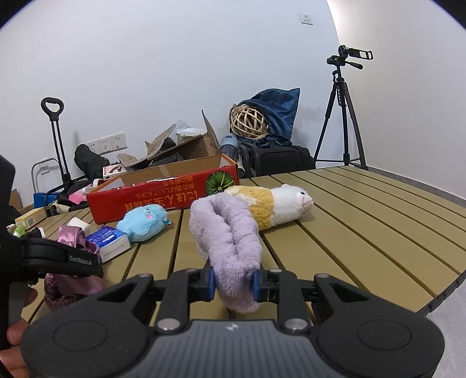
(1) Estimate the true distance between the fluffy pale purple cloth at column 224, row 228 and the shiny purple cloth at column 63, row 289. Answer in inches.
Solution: It's about 7 in.
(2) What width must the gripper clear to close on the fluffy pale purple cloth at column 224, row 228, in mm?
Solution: Around 31 mm across.
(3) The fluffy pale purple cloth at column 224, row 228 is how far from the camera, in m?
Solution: The fluffy pale purple cloth at column 224, row 228 sits about 0.14 m away.
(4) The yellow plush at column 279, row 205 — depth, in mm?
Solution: Roughly 283 mm from the viewpoint.
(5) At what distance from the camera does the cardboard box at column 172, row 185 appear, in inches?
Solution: I'd estimate 16 in.
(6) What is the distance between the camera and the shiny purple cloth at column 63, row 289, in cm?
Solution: It's about 16 cm away.
